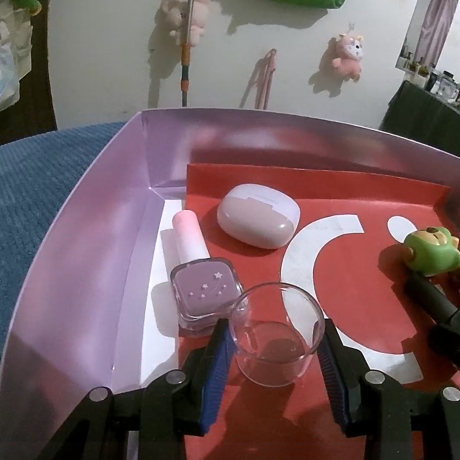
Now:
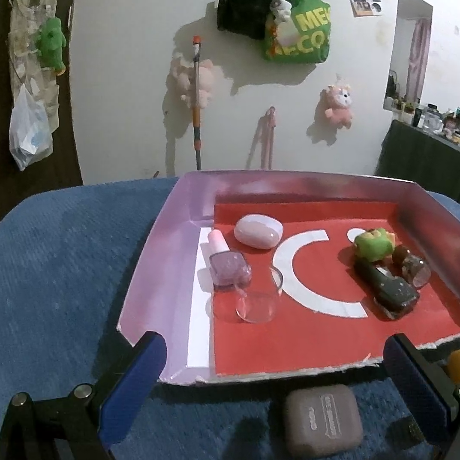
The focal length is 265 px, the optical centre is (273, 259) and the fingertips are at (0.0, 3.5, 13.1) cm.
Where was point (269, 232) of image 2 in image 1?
[277, 220]
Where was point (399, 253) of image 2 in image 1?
out of view
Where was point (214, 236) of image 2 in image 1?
[183, 222]
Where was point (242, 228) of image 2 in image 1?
[231, 210]
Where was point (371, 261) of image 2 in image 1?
[426, 276]
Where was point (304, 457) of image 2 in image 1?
out of view
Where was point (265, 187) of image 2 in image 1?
[268, 139]
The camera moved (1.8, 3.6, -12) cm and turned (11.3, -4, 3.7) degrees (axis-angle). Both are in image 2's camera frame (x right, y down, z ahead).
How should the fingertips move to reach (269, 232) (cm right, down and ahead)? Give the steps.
Match in image 1: (277, 220)
Lens distortion: small
Corrected for the turn = (277, 220) rotated by (-11.3, 4, -3.7) degrees = (295, 272)
Shift in y = 272 - 232 = 40 px
Pixels from centre = 272 - 259 = 13 px
Depth = (focal length * move down - pixels from centre * move ahead) / shift = (265 * 3.6 - 13 * (-12)) / 40 = (954 - (-156)) / 40 = 1110 / 40 = 27.8 cm
Right of the camera = (x - centre x) * depth / focal length = (269 - 273) * 27.8 / 265 = -0.4 cm
Down from the camera = (y - centre y) * depth / focal length = (232 - 259) * 27.8 / 265 = -2.8 cm
From the fingertips = (right, down, depth) - fingertips = (-0.4, -2.8, 27.8) - (0.0, 3.5, 13.1) = (-0.4, -6.3, 14.7) cm
Is that point where the fingertips would close? no
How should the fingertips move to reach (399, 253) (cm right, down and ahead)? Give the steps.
Match in image 1: out of view, so can't triangulate
Estimated depth ~ 27.4 cm
Right of the camera ~ 14.2 cm
Down from the camera ~ -0.7 cm
From the fingertips = (right, down, depth) - fingertips = (14.2, -0.7, 27.4) - (0.0, 3.5, 13.1) = (14.2, -4.2, 14.3) cm
Is that point where the fingertips would close? no
